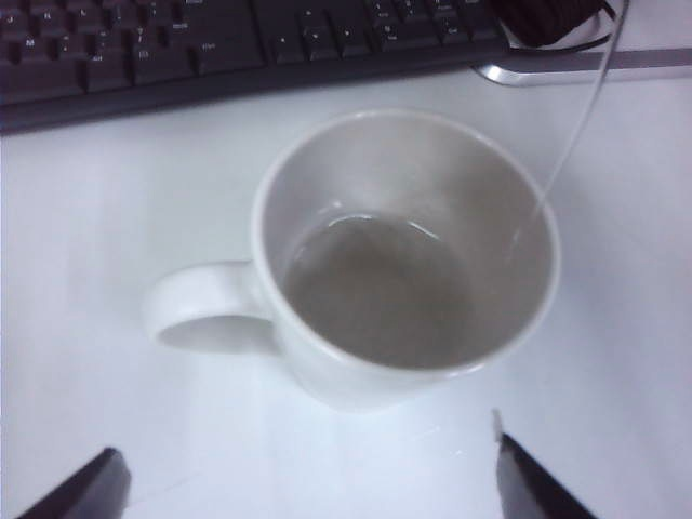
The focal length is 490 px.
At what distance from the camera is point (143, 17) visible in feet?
0.907

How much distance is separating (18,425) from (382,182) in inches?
7.32

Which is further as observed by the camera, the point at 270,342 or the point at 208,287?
the point at 270,342

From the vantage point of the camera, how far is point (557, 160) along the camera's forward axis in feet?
0.994

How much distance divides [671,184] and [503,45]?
13.5 centimetres

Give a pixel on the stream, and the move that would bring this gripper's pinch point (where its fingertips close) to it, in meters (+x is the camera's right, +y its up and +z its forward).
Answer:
(572, 140), offset (0.146, 0.114, 0.216)

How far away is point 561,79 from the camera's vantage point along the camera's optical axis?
0.325m

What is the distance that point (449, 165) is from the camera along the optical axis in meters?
0.158

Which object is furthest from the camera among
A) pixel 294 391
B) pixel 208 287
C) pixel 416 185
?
pixel 294 391

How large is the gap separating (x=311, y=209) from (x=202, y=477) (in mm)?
127

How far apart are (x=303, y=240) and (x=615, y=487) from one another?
0.610 feet

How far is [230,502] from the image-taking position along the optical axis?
8.21 inches

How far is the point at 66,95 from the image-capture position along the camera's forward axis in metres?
0.254

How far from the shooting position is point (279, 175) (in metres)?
0.137

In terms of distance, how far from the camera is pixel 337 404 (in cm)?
22.6

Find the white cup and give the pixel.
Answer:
(406,253)

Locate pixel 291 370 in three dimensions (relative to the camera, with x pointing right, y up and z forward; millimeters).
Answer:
(-30, -51, 229)

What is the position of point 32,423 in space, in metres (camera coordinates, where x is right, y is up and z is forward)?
(-0.138, -0.070, 0.211)

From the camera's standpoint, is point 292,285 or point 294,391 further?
point 294,391
